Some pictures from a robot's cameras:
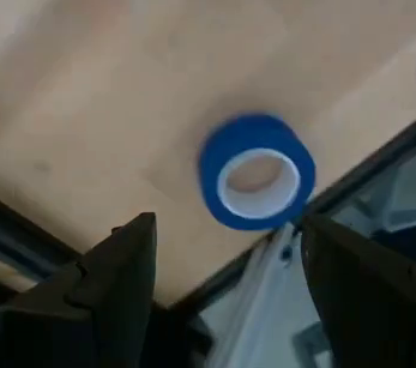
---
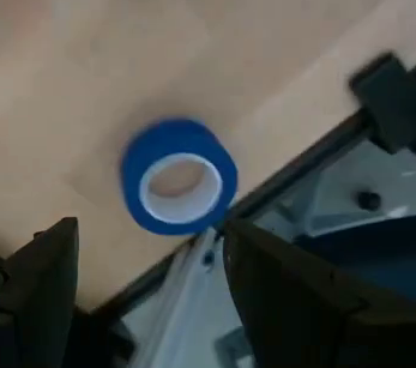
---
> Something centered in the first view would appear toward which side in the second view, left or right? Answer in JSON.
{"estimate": "left"}
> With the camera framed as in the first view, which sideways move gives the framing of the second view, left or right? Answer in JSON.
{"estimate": "right"}
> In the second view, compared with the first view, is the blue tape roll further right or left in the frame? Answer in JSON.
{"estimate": "left"}
